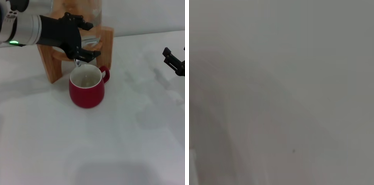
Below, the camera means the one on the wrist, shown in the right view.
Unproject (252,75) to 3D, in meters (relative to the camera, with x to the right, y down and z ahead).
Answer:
(-0.033, -0.020, 0.418)

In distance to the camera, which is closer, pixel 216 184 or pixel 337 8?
pixel 337 8

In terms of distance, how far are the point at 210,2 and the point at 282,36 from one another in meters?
0.096

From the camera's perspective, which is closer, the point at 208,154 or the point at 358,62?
the point at 358,62

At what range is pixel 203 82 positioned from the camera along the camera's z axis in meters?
0.435

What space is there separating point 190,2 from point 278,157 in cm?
20.6

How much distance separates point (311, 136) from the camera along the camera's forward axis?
1.315ft

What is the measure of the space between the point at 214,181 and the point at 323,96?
164mm

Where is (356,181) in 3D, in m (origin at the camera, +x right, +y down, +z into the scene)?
(0.079, 0.094, 0.389)

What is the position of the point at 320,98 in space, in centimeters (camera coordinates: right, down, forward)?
(4.2, 0.7, 39.6)

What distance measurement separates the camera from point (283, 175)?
41.2 centimetres

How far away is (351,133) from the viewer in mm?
388

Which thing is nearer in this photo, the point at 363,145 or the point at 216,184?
the point at 363,145

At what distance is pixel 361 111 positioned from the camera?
384mm

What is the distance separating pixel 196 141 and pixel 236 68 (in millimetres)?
99

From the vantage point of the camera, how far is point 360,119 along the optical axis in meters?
0.384

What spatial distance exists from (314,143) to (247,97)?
92mm

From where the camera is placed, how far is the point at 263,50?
413 mm

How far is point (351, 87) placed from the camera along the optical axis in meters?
0.386

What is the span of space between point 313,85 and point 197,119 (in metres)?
0.144

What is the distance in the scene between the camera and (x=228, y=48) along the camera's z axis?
0.425 m
